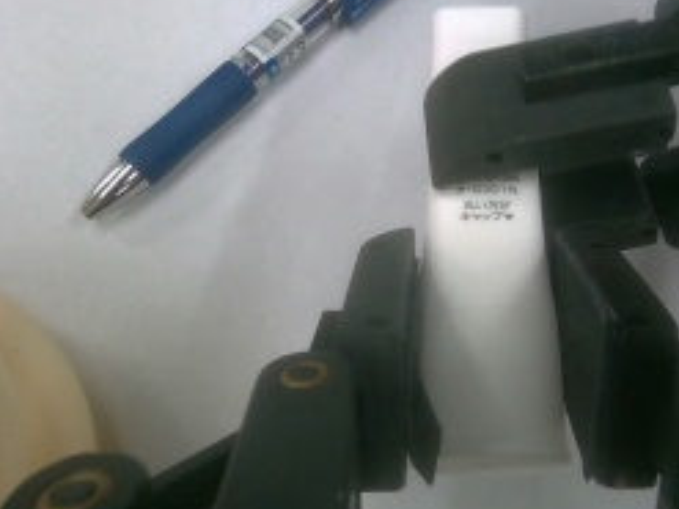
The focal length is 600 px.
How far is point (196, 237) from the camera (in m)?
0.156
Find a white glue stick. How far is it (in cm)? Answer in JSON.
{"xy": [487, 312], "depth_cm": 9.1}
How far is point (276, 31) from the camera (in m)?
0.167
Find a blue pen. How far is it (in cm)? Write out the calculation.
Location: (339, 1)
Opposite edges: (245, 45), (273, 79)
Size in pixels = √((273 − 245)² + (79 − 45)²) = 44 px
Actual size ≈ 1.2 cm
Depth = focal length × actual size / size in pixels = 600 × 1.2 / 44 = 16.4 cm
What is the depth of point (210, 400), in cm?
14.5
